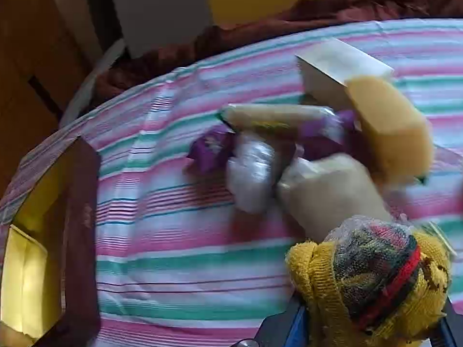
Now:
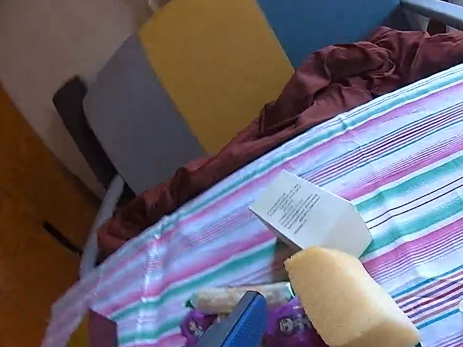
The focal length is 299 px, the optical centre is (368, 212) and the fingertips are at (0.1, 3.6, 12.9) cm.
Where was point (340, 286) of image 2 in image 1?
[391, 99]
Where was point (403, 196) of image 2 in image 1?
[421, 88]
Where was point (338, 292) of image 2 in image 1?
[389, 101]
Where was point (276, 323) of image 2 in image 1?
[316, 130]
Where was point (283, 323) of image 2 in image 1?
[324, 128]
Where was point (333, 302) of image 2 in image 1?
[384, 107]
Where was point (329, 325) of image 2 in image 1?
[380, 118]
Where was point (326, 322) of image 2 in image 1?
[378, 116]
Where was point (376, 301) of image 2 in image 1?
[417, 114]
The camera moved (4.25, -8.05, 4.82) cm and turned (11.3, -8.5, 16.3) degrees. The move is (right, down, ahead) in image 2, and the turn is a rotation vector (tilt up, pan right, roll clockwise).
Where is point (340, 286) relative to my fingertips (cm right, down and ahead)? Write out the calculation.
Match in image 1: (391, 99)
Lens distortion: small
Corrected for the turn = (391, 99) rotated by (-11.3, 8.5, -16.3) degrees = (410, 153)
Disparity in y = 153 - 286 = -133 px
Pixels from centre = 153 - 212 = -59 px
Depth = (focal length * move down - pixels from centre * move ahead) / disparity = (299 * (-8.05) - (-59) * 4.82) / (-133) = (-2406.95 - (-284.38)) / (-133) = -2122.57 / (-133) = 16.0 cm
Right of the camera ~ -1.6 cm
Down from the camera ~ 4.1 cm
From the fingertips = (right, down, depth) - fingertips = (-1.6, 4.1, 16.0) - (0.1, 3.6, 12.9) = (-1.7, 0.5, 3.1) cm
Would closing now pinch that exact spot? no
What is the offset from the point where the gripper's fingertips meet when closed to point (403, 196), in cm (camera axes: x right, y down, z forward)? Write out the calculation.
Match in image 1: (421, 88)
Lens distortion: too large to triangulate
Estimated depth ~ 27.4 cm
Right of the camera = (x - centre x) * depth / focal length = (403 - 368) * 27.4 / 299 = 3.2 cm
Down from the camera = (y - centre y) * depth / focal length = (196 - 212) * 27.4 / 299 = -1.5 cm
From the fingertips = (right, down, depth) - fingertips = (3.2, -1.5, 27.4) - (0.1, 3.6, 12.9) = (3.1, -5.1, 14.5) cm
Would closing now pinch that exact spot? no
